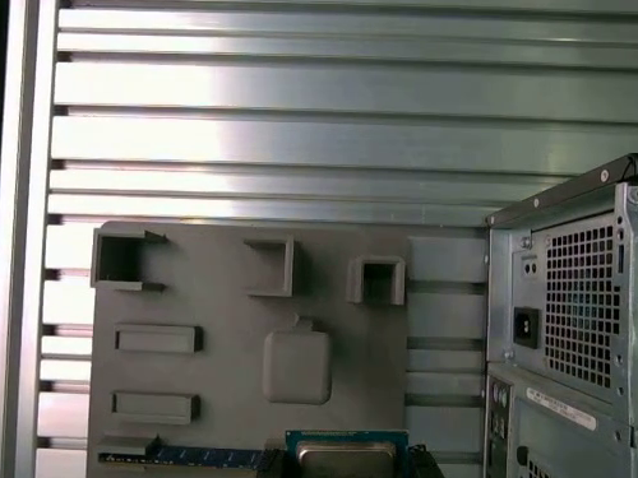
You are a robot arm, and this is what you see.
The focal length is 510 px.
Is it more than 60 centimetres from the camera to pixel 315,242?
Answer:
No.
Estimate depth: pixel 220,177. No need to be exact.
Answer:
37 centimetres, roughly.
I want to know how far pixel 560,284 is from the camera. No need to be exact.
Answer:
The camera is 27 centimetres from pixel 560,284.
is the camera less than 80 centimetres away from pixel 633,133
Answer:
Yes.
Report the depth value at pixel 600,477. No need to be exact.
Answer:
Its depth is about 20 centimetres.
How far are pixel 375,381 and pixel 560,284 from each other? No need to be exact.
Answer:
It comes to 14 centimetres.
